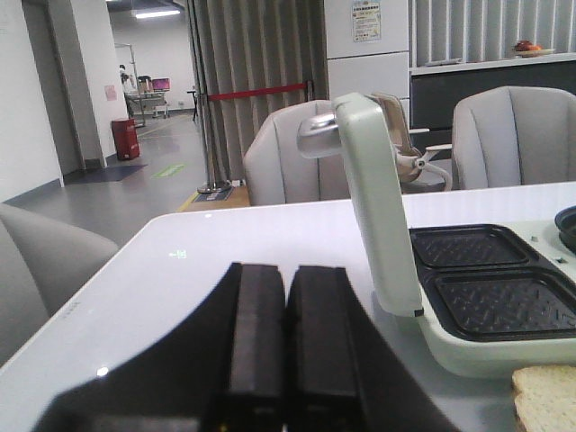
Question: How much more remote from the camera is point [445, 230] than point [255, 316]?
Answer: 482 mm

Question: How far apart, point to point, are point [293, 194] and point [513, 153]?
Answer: 696 mm

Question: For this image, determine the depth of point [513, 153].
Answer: 1352 mm

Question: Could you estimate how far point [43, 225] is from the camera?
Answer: 725 mm

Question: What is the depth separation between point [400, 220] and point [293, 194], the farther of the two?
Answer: 1193 mm

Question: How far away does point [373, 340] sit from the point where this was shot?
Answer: 86 mm

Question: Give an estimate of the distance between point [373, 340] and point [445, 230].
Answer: 524 mm

